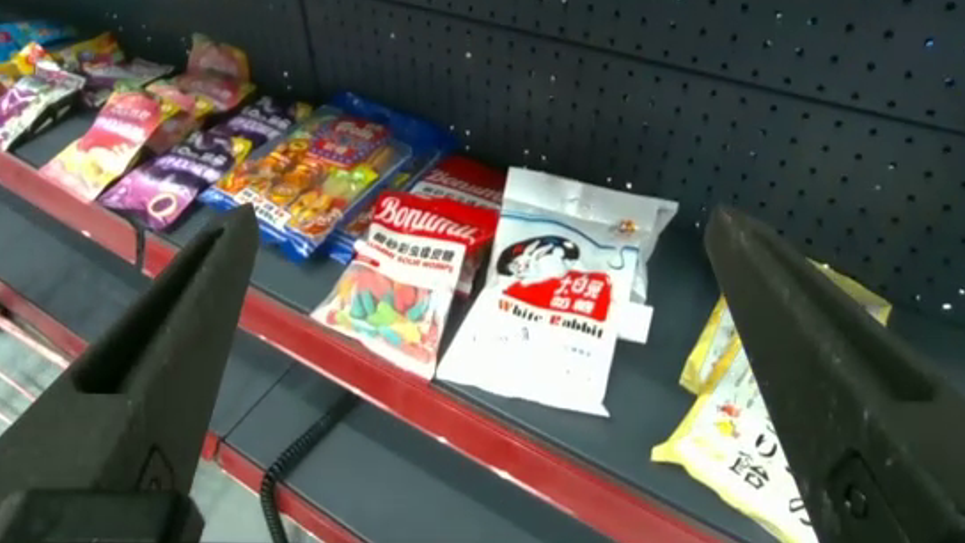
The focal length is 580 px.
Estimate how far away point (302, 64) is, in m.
0.768
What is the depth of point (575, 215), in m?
0.552
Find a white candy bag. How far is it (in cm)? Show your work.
Location: (561, 300)
Endpoints: (489, 275), (649, 313)
Size in the image = √((649 − 489)² + (313 − 275)²) = 164 px
Actual size ≈ 14.0 cm
Depth = focal length × actual size / size in the image = 580 × 14.0 / 164 = 49.5 cm
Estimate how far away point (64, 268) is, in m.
1.124
